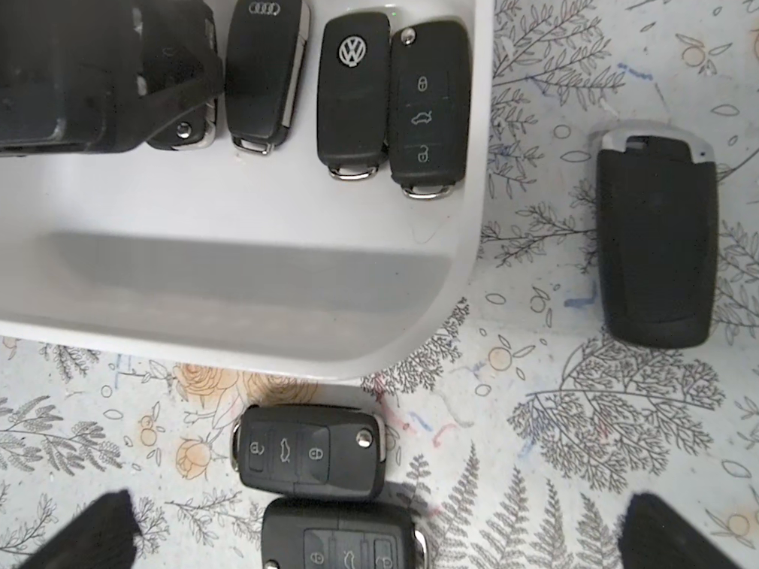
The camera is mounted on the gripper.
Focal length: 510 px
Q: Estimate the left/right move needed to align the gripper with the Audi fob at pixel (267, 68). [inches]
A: Approximately 2.0in to the left.
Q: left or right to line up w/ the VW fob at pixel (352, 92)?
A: Hmm, left.
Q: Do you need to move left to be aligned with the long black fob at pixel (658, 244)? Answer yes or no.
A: No.
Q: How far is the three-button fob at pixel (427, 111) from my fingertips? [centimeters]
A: Approximately 14.8cm.
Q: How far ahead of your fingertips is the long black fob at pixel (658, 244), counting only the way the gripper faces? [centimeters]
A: Approx. 9.8cm.
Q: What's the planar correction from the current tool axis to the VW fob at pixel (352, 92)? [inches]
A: The alignment correction needed for the VW fob at pixel (352, 92) in the gripper's frame is 0.5in to the left and 1.7in up.
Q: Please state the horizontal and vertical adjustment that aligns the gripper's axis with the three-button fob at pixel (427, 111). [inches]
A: It's 0.8in to the right and 1.5in up in the gripper's frame.
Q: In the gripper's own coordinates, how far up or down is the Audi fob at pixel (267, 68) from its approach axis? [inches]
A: For the arm to point straight at the Audi fob at pixel (267, 68), its up/down shift in the gripper frame is 1.9in up.
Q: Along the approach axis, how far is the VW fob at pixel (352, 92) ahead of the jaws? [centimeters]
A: Something like 15.5cm.
